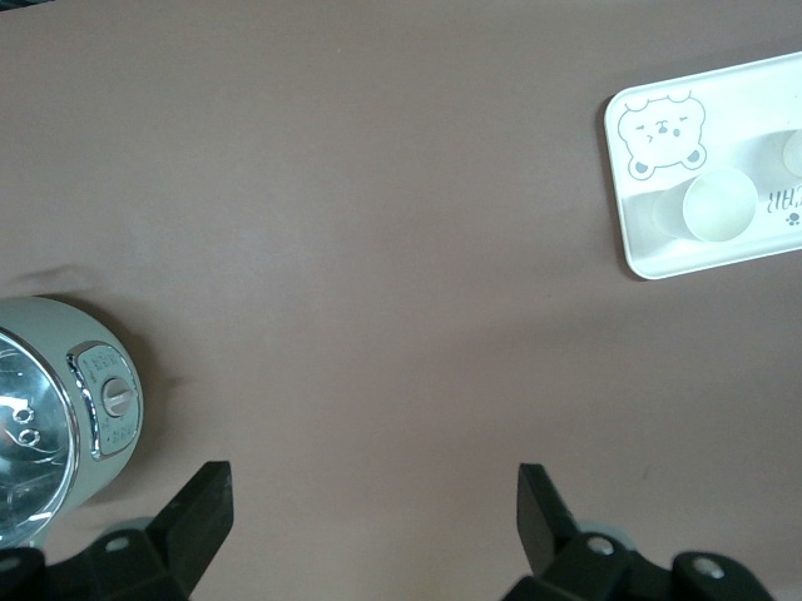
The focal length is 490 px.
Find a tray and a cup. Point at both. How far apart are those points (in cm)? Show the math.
Tray: at (686, 128), depth ≈ 56.0 cm
Cup: at (711, 207), depth ≈ 51.3 cm
Offset in the image plane ≈ 10.2 cm
Depth offset = 56.0 − 51.3 = 4.7 cm
Distance = √(offset in the image plane² + depth offset²) = √(10.2² + 4.7²) = 11.2 cm
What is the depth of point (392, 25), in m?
0.55
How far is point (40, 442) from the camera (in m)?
0.52
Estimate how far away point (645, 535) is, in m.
0.61
